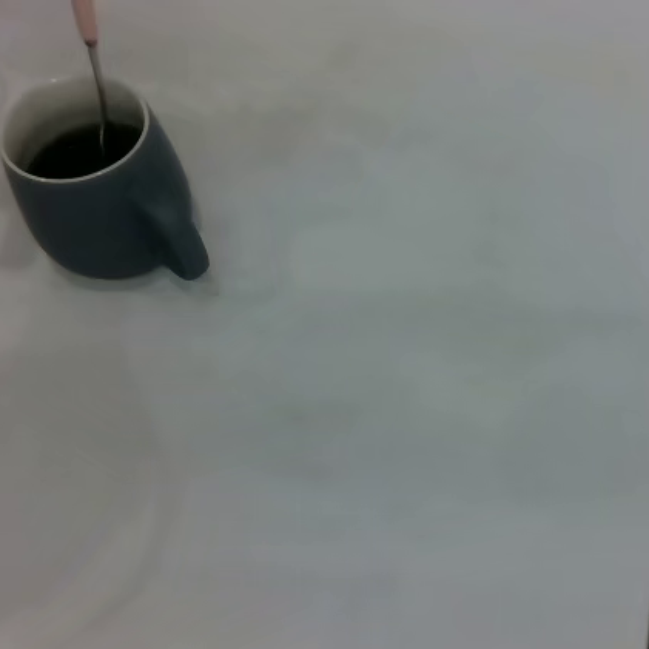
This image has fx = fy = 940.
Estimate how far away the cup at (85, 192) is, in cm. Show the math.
Actual size ≈ 9.1 cm
Edge pixels: (23, 213), (178, 161)
Size in pixels = sqrt((178 - 23)^2 + (213 - 161)^2) = 163 px
Depth = focal length * actual size / size in pixels = 940 * 9.1 / 163 = 52.5 cm
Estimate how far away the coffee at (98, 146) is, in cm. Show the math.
Actual size ≈ 6.7 cm
Edge pixels: (27, 170), (141, 132)
Size in pixels = sqrt((141 - 27)^2 + (170 - 132)^2) = 120 px
Depth = focal length * actual size / size in pixels = 940 * 6.7 / 120 = 52.5 cm
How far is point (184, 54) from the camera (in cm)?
67.2
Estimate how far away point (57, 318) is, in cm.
56.4
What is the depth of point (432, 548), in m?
0.493
